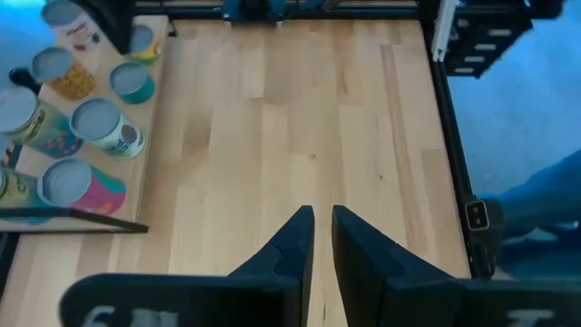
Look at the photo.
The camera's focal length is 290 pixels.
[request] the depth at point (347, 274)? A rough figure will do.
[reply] 3 in
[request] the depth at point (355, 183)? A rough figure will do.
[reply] 20 in
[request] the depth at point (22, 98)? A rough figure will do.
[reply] 15 in
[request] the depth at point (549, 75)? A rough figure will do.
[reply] 64 in
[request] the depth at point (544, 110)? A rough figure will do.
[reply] 61 in
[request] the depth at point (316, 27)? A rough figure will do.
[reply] 24 in
